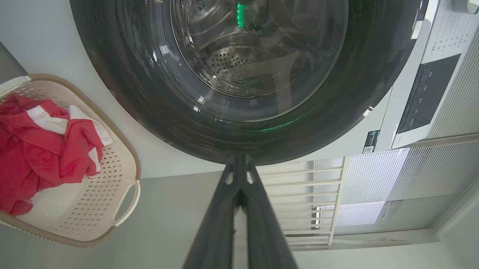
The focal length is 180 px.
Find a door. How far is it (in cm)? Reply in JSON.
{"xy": [240, 142], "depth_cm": 37.4}
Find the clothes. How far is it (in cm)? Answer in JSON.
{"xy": [33, 149], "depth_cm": 28.8}
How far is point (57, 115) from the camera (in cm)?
30.0
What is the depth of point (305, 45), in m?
0.305
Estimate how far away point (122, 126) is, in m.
0.417
